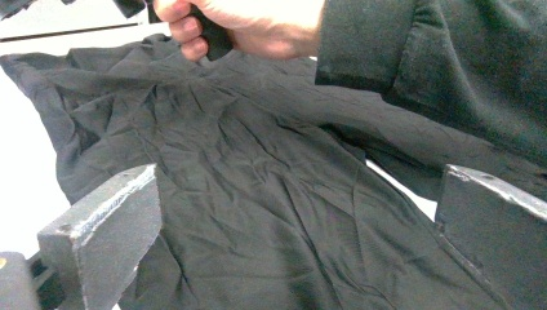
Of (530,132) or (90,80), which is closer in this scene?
(530,132)

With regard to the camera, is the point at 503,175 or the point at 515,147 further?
the point at 503,175

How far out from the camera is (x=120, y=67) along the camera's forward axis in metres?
0.31

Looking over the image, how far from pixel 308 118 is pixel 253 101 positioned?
63 millimetres

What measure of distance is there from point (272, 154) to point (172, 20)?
0.414 ft

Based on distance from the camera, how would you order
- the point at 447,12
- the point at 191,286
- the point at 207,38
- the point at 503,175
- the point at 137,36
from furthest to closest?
1. the point at 137,36
2. the point at 503,175
3. the point at 207,38
4. the point at 447,12
5. the point at 191,286

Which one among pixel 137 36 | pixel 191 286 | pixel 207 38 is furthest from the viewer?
pixel 137 36

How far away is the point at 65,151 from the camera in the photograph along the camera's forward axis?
20.2cm

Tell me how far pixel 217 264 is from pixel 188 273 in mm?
16

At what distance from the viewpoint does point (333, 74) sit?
206 millimetres

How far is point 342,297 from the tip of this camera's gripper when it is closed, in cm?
9.0

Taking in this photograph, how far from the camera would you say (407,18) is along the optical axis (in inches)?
7.20

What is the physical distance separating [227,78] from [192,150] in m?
0.14

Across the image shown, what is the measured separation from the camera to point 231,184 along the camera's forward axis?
0.21 meters

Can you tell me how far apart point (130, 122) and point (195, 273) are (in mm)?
152

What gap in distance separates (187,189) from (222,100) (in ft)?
0.42

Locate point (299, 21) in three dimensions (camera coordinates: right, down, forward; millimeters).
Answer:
(19, -94, 197)

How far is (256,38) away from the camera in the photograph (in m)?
0.21

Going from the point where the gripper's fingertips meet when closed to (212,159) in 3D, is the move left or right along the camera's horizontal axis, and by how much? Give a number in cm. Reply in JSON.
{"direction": "left", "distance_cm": 5.9}

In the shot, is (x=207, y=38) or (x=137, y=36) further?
(x=137, y=36)

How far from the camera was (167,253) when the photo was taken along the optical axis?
15.9 centimetres

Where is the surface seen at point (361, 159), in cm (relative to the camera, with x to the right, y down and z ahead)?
(7.9, 0.4, 25.2)

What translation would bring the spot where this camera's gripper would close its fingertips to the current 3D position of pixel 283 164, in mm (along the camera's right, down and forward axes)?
(-2, 0, 119)

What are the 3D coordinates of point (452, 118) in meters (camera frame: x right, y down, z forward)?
(0.131, -0.027, 0.204)

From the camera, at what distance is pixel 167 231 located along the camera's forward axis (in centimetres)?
17.0

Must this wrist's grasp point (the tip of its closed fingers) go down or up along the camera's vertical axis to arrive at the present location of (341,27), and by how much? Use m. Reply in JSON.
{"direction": "up", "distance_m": 0.095}

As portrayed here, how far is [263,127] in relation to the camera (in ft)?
0.88
